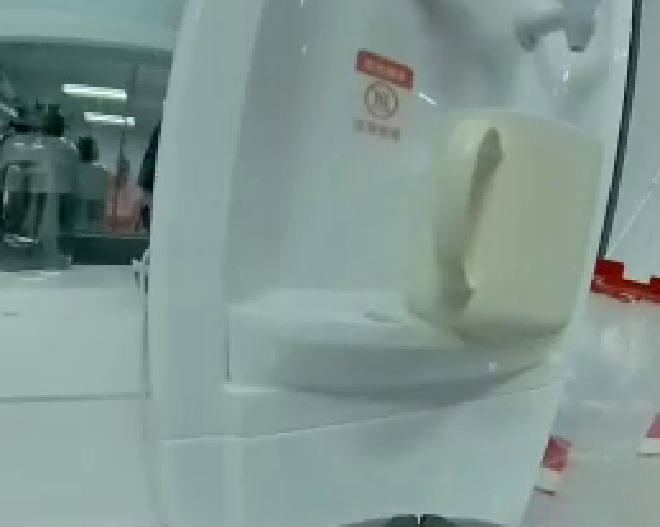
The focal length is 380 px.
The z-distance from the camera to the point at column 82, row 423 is 38.2 centimeters.
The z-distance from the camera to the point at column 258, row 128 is 16.1 centimeters.
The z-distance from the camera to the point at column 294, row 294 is 17.8 centimeters.
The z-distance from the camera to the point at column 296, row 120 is 17.7 centimeters.
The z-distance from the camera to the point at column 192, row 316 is 14.7 centimeters.
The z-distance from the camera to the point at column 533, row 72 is 23.5 centimeters.
